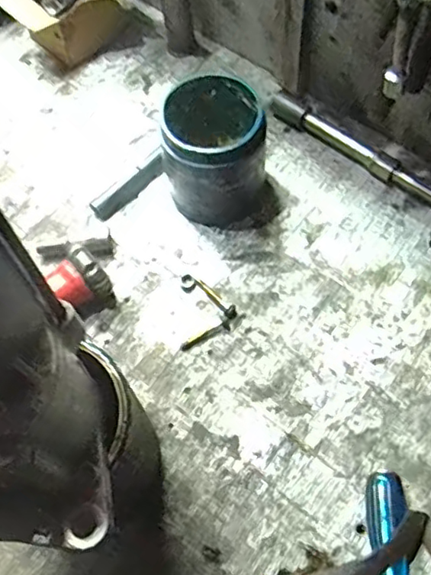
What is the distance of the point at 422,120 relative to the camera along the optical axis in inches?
22.08

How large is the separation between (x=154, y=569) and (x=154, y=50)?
1.763ft

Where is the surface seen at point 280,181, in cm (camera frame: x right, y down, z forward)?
(6.4, -10.4, 58.5)

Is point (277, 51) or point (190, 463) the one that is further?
point (277, 51)

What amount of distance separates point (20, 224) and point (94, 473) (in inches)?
12.98

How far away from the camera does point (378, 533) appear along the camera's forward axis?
16.01 inches

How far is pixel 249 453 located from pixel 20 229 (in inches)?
12.06

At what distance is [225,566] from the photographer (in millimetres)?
428

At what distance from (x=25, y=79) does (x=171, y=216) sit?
0.25 m

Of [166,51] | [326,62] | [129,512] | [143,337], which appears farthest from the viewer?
[166,51]

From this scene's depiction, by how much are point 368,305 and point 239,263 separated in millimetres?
121

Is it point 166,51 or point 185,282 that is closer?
point 185,282

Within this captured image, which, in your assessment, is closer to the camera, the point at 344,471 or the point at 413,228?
the point at 344,471

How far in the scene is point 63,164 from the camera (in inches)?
23.94

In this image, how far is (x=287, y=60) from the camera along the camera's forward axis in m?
0.61

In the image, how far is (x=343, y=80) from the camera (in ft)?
1.90

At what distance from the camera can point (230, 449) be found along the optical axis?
468 millimetres

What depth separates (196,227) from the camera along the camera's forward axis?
22.18 inches

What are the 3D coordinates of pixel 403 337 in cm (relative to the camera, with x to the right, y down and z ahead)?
(16.2, 4.3, 50.4)

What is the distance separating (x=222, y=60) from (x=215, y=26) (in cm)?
3.5

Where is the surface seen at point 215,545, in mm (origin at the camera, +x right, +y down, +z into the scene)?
(0, 193, 435)

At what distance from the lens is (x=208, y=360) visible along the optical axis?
50.4cm

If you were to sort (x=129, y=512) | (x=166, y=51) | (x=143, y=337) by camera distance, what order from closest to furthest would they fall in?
(x=129, y=512)
(x=143, y=337)
(x=166, y=51)
